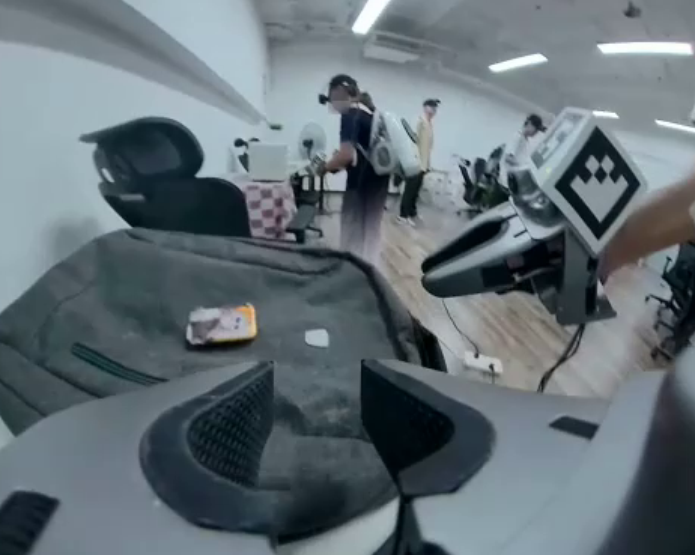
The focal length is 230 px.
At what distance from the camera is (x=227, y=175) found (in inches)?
64.14

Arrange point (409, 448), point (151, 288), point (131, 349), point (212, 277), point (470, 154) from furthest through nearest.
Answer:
point (470, 154) > point (212, 277) > point (151, 288) > point (131, 349) > point (409, 448)

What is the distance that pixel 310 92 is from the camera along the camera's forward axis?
135.23 inches

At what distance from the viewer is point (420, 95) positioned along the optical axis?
12.734 ft

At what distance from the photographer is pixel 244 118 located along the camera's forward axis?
233.4 centimetres

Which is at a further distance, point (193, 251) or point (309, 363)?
point (193, 251)

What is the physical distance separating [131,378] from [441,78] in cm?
608.4

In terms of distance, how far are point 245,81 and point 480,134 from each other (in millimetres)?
5269

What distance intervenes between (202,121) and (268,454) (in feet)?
6.307

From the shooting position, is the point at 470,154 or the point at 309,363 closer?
the point at 309,363

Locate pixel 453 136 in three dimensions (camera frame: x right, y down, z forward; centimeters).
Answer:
(251.0, -312.5, 442.6)

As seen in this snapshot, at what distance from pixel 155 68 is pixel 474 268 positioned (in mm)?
1443

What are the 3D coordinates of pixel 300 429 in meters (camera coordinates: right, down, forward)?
(-0.030, 0.106, 0.142)

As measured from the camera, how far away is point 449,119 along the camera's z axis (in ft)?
13.874

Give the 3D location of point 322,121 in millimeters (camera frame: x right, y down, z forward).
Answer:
(-408, -2993, 3725)

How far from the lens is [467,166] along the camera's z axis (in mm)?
3713

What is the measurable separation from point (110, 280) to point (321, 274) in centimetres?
26.0

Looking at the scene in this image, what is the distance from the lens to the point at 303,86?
3349 millimetres

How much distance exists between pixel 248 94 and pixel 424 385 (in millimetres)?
2996

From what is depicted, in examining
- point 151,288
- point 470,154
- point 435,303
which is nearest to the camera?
point 151,288

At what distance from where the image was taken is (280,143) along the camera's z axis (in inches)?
52.09

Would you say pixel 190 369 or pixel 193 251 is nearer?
pixel 190 369

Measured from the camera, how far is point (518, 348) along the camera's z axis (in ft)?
4.326
